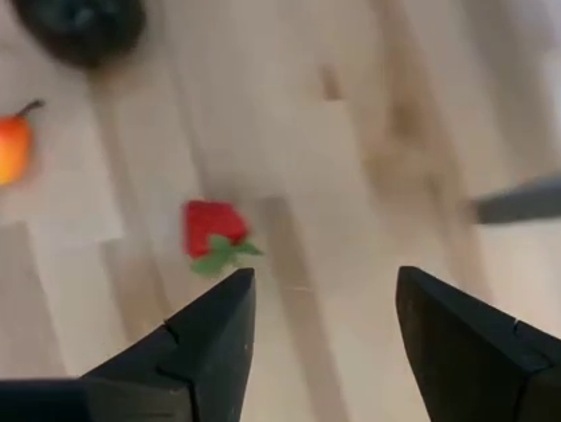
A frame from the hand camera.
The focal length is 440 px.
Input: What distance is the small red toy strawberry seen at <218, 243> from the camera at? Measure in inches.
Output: 7.8 in
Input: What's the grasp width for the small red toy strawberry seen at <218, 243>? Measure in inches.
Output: 1.2 in
